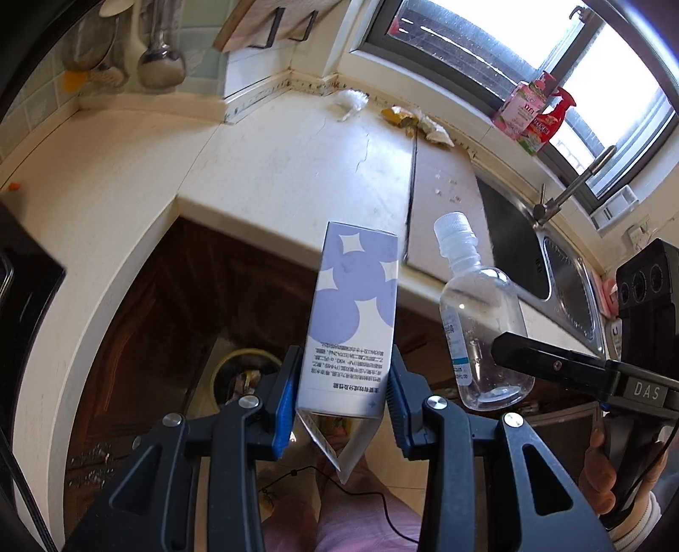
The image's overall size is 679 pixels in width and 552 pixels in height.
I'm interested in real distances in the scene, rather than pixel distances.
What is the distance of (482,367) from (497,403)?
2.7 cm

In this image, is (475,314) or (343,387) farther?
(475,314)

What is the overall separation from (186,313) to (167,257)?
208 mm

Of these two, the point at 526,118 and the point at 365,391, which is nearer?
the point at 365,391

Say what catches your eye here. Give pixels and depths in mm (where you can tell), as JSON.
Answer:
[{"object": "crumpled tissue", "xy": [434, 131], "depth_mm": 501}, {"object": "yellow-rimmed bin", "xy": [244, 374], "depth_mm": 787}, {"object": "purple-and-white carton", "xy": [354, 319], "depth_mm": 109}, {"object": "clear plastic bottle", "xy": [479, 322]}, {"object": "yellow wrapper", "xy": [397, 115], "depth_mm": 499}, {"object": "counter", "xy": [296, 169], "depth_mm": 346}]

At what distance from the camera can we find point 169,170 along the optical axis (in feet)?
0.92

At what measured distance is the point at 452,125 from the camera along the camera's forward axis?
0.58m

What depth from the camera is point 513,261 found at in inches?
18.81

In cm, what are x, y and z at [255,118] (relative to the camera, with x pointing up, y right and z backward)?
(30.3, -14.8, -38.3)

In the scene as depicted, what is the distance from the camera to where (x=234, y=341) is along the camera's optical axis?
2.869 feet

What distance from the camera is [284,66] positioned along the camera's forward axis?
0.44 meters

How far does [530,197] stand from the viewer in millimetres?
644

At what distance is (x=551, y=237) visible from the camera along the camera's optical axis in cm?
61.3

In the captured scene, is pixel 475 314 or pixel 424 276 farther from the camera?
pixel 424 276

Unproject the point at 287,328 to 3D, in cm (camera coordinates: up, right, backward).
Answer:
(-8.9, -11.1, -56.5)

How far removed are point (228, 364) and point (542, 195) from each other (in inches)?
40.47

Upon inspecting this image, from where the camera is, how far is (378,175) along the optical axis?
397 millimetres

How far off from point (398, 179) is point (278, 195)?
0.702 feet
